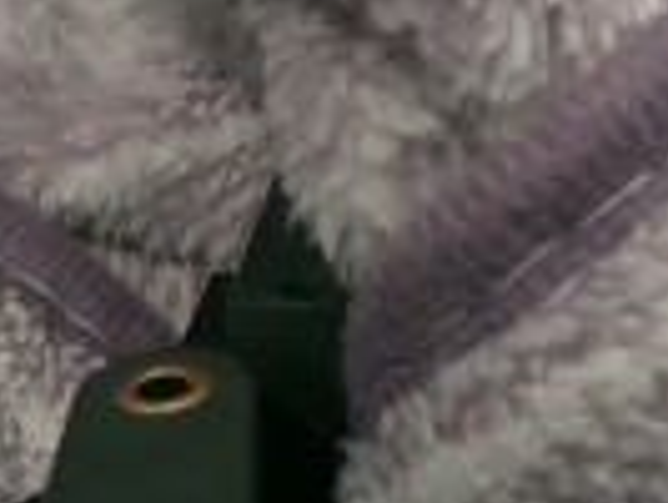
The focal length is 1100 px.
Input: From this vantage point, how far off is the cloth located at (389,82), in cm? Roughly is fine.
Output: 7
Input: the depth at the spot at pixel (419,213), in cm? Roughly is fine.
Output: 7
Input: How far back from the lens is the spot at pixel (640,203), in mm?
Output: 68
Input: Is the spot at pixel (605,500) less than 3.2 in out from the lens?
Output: Yes
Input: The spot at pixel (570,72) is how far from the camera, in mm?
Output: 70
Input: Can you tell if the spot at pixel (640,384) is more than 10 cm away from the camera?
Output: No
